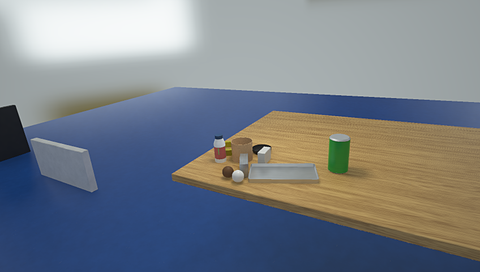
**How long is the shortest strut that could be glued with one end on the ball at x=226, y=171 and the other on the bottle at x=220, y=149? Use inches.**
4

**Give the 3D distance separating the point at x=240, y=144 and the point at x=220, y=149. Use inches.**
4

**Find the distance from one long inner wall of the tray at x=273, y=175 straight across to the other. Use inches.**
4

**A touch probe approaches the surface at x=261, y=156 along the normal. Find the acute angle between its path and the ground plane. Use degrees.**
1

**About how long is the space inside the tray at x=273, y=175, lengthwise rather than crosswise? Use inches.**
9

